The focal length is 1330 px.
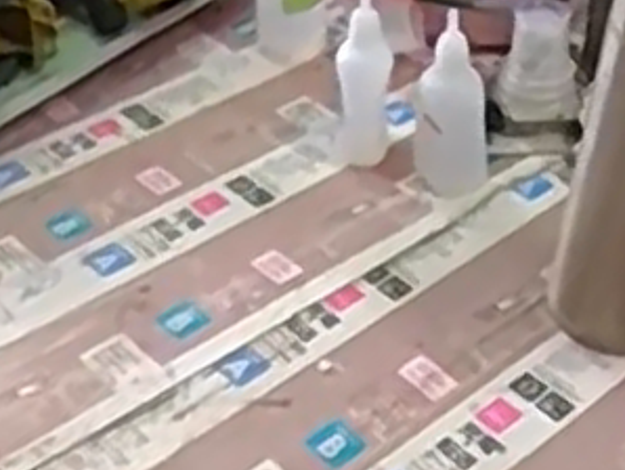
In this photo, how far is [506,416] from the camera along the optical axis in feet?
1.835

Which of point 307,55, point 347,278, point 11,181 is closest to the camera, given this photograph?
point 347,278

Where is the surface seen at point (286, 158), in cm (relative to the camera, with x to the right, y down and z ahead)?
(-1.4, -4.0, 70.2)

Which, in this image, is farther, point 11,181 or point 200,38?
point 200,38

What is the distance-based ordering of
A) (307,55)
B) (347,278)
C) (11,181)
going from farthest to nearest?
(307,55), (11,181), (347,278)

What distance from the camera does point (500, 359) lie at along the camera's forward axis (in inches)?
22.93

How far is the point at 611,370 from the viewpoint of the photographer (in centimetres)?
57.6

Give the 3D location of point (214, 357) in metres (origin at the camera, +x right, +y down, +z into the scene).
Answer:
(-0.043, 0.054, 0.582)

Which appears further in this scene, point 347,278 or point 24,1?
point 24,1

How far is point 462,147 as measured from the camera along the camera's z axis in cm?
65.3

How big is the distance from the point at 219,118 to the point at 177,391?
21.0 cm

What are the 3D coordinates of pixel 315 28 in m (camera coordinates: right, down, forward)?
(0.002, -0.121, 0.778)

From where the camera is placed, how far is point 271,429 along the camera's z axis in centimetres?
54.9

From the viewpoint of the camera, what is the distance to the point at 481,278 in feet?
2.039

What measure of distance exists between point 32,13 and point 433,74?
0.252m

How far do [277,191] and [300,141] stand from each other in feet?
0.174

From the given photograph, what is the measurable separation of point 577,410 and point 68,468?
213 mm

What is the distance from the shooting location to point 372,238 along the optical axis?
0.643 metres

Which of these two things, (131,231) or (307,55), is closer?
(131,231)

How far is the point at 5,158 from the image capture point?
2.321 ft

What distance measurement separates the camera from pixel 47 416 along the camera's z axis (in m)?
0.553

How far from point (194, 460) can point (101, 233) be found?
0.158 meters

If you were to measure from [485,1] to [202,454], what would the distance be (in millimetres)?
325
